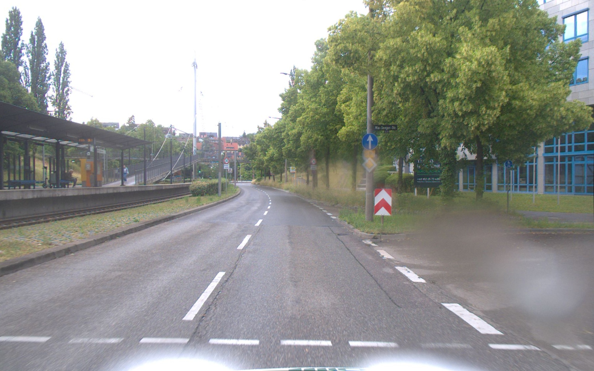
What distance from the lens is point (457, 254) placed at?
1167cm

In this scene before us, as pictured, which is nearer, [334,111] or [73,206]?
[73,206]

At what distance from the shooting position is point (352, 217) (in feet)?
66.6

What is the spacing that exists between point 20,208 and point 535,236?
19946mm

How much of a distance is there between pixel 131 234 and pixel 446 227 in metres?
9.77

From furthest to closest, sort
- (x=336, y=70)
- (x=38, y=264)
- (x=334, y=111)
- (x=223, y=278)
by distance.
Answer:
(x=334, y=111) → (x=336, y=70) → (x=38, y=264) → (x=223, y=278)

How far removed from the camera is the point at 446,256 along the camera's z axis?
11.5 meters

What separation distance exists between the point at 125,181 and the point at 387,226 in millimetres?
36671

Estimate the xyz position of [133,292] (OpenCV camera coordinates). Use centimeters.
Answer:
(-235, 147, 697)

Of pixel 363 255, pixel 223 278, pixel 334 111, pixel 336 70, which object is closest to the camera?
pixel 223 278

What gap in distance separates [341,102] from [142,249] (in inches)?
990

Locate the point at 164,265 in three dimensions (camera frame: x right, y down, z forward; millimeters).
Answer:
(-2558, 1474, 9275)

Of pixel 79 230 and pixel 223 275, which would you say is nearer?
pixel 223 275

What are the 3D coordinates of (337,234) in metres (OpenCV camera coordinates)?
(1.13, 1.60, 15.96)

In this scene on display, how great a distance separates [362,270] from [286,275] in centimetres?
160

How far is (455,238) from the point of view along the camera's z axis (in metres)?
14.9

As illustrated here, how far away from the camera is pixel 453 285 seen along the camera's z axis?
8.22 m

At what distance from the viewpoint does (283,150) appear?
170ft

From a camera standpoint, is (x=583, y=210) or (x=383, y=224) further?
(x=583, y=210)

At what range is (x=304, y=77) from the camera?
43.6m

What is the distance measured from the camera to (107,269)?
871 centimetres

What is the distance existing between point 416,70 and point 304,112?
2302 centimetres

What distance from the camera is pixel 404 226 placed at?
53.6ft
